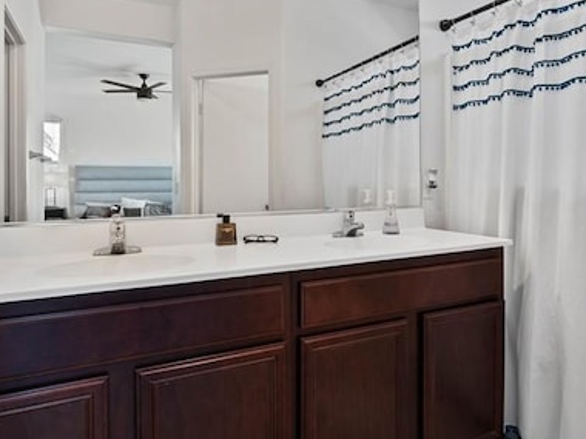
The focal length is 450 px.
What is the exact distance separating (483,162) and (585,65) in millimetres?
603

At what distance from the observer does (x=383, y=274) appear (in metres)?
1.55

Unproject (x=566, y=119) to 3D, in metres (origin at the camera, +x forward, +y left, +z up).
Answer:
(1.66, -1.08, 0.39)

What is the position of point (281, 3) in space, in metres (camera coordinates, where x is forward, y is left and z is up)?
(1.91, 0.05, 0.95)

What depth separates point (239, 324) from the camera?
1.35m

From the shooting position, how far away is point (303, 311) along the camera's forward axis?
143cm

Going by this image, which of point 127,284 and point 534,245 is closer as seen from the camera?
point 127,284

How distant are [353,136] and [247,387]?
48.2 inches

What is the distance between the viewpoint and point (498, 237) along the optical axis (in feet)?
6.44

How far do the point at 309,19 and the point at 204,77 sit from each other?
568 millimetres

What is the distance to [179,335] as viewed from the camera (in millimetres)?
1287

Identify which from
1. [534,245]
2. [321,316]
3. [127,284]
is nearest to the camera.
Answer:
[127,284]

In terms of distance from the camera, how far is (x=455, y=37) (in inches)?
86.6

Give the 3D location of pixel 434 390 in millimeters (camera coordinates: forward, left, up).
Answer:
(1672, -521, -618)

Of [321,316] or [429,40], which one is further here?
[429,40]

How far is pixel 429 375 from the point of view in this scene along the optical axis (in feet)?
5.44

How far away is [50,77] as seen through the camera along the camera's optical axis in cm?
164

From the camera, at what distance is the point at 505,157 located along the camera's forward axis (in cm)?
192

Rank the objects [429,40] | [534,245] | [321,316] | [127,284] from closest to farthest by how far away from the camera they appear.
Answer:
[127,284] < [321,316] < [534,245] < [429,40]

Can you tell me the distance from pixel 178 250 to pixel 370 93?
1.18m

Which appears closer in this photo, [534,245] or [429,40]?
[534,245]

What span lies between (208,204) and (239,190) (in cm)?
14

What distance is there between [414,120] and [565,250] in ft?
3.05
